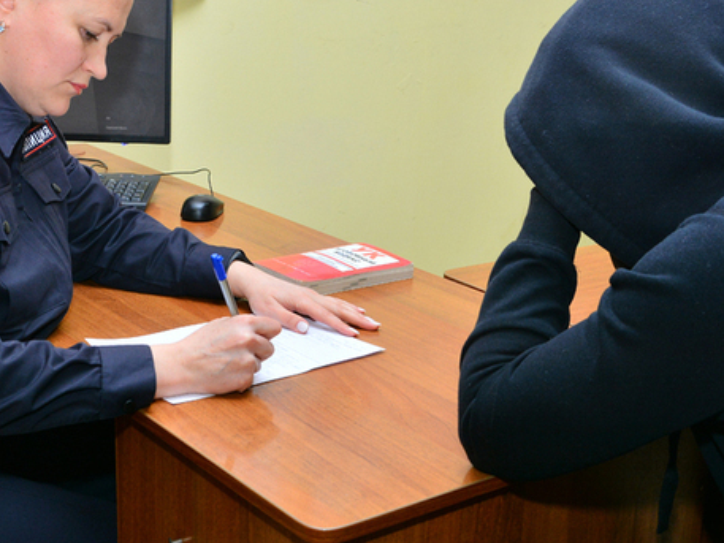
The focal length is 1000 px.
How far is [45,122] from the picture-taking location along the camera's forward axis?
1.41 meters

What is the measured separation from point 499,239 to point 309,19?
3.50ft

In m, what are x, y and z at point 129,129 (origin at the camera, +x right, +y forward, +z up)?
(-0.50, 2.12, 0.31)

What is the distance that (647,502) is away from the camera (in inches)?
50.9

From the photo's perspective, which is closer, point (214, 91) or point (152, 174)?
point (152, 174)

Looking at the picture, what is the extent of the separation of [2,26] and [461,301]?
0.78 m

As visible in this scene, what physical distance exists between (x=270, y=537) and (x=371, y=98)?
80.2 inches

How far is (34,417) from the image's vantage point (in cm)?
111

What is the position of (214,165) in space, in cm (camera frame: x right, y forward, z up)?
(-40, 268, 29)

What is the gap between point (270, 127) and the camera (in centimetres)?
273

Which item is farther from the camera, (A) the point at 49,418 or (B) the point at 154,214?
(B) the point at 154,214

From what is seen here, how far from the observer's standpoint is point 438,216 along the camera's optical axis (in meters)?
3.15

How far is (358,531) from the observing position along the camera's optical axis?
917 mm

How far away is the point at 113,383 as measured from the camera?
3.67ft

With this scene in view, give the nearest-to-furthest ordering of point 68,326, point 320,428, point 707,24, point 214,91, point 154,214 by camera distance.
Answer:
point 707,24 < point 320,428 < point 68,326 < point 154,214 < point 214,91

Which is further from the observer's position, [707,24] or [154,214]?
[154,214]

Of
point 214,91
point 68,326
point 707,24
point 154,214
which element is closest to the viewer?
point 707,24

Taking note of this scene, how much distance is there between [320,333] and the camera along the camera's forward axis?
1.40m

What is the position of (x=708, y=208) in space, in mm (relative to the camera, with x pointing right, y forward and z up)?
(311, 895, 57)

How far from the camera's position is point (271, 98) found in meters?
2.71

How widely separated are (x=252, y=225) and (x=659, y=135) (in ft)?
3.82

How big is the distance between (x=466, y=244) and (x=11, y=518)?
2223 mm

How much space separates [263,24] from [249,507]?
1844 mm
